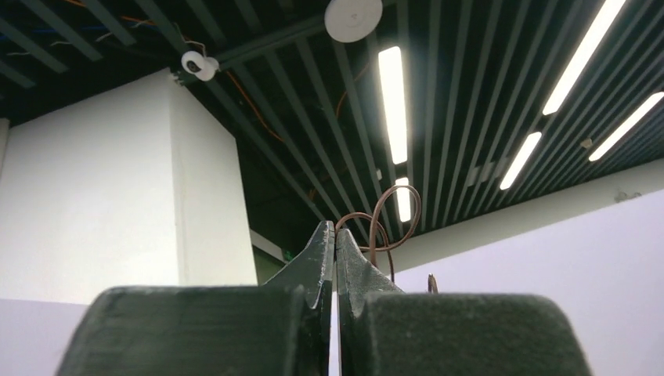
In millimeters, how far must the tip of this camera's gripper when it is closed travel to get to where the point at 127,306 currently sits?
118

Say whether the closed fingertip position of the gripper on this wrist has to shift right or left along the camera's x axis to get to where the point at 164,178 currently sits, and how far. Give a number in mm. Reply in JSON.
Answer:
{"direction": "left", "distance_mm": 583}

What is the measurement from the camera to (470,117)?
7.386 ft

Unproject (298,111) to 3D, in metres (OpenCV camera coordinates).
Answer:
(-0.210, -0.426, 1.809)

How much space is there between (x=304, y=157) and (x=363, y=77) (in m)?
0.73

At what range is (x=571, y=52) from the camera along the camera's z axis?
195.1 cm

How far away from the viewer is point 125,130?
4.156ft

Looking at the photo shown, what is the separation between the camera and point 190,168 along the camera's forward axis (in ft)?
4.16

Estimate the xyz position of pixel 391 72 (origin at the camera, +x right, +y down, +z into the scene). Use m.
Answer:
(0.273, -0.612, 1.738)

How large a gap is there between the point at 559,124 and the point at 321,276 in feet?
10.15

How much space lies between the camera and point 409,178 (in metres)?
2.77

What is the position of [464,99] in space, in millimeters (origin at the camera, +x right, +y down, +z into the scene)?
(801, -579, 2129)

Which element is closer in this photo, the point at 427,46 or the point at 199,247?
the point at 199,247

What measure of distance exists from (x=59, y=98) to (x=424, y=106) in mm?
1834

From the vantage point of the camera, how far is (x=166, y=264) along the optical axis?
3.278 ft

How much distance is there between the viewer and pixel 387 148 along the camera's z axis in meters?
2.34

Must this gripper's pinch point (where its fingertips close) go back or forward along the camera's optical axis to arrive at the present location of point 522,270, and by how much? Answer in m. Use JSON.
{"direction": "forward", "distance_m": 0.572}

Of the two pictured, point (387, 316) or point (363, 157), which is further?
point (363, 157)

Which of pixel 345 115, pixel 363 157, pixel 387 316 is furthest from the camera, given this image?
pixel 363 157

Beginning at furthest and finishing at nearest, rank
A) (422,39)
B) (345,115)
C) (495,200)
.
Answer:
(495,200)
(345,115)
(422,39)

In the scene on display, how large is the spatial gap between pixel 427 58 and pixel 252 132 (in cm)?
100.3

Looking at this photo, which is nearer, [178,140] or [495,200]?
[178,140]

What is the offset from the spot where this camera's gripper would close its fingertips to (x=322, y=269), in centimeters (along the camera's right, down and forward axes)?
(-0.4, 0.3, -5.4)

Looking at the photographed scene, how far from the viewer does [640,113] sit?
264.6 centimetres

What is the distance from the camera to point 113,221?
1.11 meters

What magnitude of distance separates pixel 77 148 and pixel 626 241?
172.6 cm

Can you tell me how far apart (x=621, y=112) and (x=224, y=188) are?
9.929 ft
